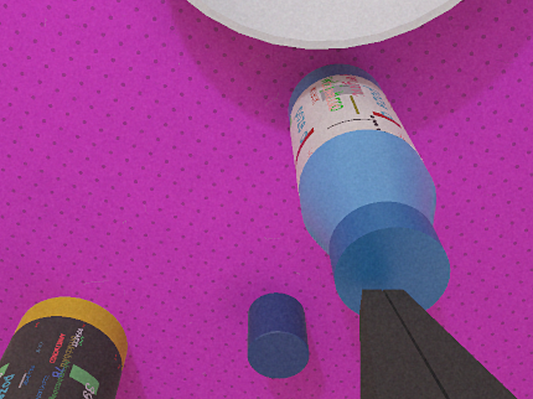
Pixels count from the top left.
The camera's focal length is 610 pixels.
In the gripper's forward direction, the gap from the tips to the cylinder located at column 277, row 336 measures 3.7 inches.
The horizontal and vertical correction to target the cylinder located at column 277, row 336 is 0.7 inches to the left and 3.9 inches down.
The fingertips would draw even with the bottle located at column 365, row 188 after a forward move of 1.0 inches.
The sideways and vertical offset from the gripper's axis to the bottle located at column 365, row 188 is 0.0 inches to the left and 0.7 inches up.
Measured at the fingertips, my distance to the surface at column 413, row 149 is 2.3 inches.
